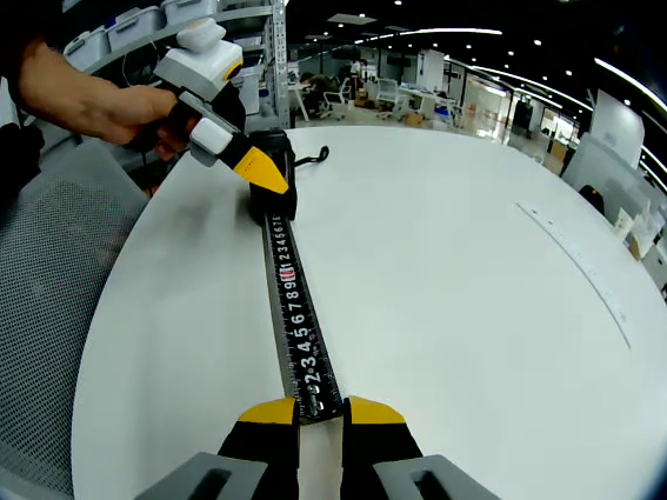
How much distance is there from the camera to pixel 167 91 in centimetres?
15.2

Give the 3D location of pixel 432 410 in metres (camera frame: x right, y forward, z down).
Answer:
(0.059, 0.114, 0.090)

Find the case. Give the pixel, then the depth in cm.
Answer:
(285, 200), 23.2 cm

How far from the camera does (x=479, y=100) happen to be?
3.91 metres

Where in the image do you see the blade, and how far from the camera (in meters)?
(293, 315), 0.143 meters

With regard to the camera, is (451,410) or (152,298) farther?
(152,298)

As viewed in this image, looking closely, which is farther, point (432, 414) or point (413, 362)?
point (413, 362)

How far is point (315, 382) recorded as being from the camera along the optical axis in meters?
0.11

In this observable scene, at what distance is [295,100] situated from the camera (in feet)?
9.45

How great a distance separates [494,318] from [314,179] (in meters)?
0.26

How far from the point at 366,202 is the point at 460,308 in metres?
0.16

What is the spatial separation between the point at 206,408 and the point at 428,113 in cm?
455.9

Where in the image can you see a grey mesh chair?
(26, 315)

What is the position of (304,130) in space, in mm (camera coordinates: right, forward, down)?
(-68, 559, -296)

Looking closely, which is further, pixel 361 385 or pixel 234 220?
pixel 234 220

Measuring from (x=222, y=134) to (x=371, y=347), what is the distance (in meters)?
0.20

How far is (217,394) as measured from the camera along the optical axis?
4.49 inches

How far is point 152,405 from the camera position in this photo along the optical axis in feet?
0.33

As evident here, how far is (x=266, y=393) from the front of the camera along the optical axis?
11.9 cm

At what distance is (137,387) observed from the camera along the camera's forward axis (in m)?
0.10
